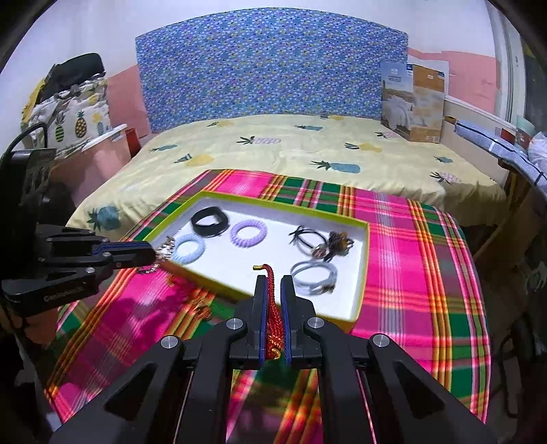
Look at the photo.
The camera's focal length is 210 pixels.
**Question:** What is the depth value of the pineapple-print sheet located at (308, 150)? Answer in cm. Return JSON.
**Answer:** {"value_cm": 80.2}

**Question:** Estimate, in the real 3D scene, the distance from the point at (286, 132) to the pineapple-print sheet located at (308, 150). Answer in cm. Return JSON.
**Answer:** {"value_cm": 31.0}

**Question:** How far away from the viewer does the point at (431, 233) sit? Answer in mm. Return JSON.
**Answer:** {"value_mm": 283}

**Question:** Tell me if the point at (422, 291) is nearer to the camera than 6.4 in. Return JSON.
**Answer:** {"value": false}

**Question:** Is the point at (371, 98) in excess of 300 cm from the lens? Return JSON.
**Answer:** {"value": false}

